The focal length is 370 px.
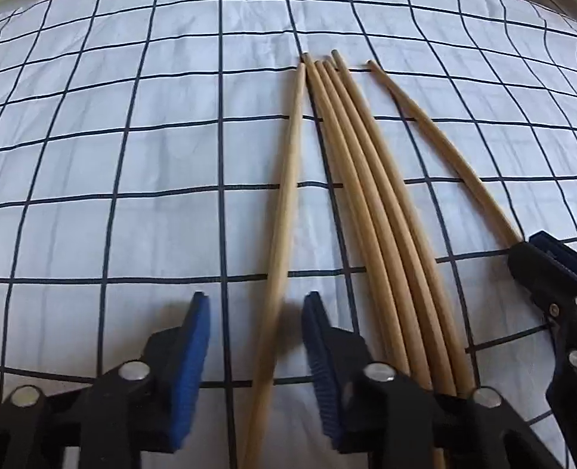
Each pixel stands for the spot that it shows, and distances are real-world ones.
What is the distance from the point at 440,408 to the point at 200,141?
14.1 cm

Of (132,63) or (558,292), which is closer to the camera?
(558,292)

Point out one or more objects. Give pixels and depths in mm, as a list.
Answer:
- dark grid (138, 146): 157 mm

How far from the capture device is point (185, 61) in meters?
0.186

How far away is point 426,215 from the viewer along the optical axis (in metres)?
0.152

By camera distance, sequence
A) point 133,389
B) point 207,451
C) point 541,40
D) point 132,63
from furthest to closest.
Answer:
point 541,40 > point 132,63 > point 207,451 > point 133,389

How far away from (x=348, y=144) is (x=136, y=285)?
0.109 metres

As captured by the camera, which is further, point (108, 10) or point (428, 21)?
point (428, 21)

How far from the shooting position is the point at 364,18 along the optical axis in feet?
0.713

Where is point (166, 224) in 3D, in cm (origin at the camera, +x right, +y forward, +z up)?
(-4.9, 14.0, 0.4)

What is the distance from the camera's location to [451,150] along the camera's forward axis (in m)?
0.167

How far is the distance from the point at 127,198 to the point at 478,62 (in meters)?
0.239

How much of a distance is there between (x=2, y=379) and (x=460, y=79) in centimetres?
29.0

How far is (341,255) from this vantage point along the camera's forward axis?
0.140 m

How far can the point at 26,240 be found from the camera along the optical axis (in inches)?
5.16

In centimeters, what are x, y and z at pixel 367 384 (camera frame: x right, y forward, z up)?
(1.8, 7.7, -3.4)

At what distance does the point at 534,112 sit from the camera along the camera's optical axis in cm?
19.4

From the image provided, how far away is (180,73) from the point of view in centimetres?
18.1
